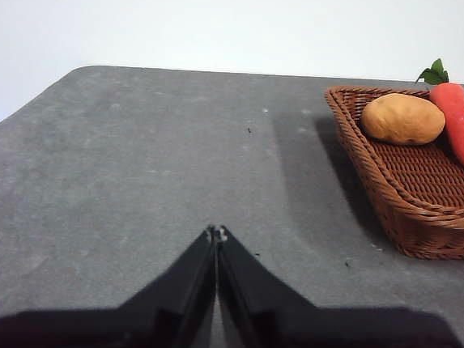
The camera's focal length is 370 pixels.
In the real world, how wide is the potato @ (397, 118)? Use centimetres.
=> 6.1 cm
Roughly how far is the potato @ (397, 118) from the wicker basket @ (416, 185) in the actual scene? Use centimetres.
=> 9.2 cm
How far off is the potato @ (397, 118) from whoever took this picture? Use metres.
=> 0.440 m
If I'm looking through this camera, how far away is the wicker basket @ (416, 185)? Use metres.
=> 0.389 m
